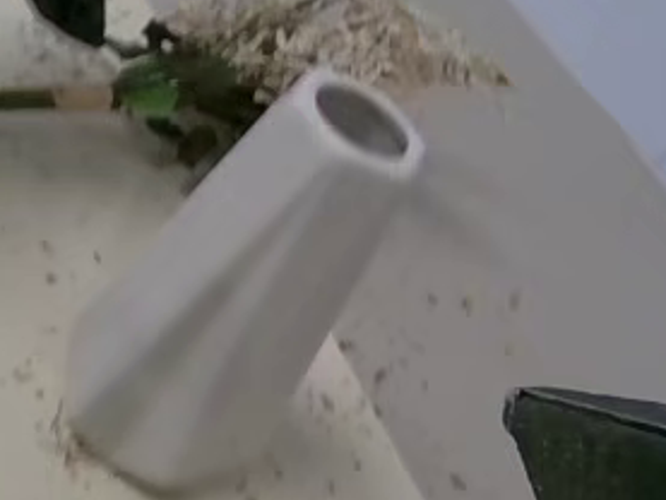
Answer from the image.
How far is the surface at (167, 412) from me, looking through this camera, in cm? 28.9
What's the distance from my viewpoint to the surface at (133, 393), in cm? 28.9
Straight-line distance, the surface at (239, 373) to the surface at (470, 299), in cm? 23.7
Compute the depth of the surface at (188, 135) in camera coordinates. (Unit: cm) 43.8
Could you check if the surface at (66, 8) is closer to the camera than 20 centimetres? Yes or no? no
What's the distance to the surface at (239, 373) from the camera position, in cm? 28.1
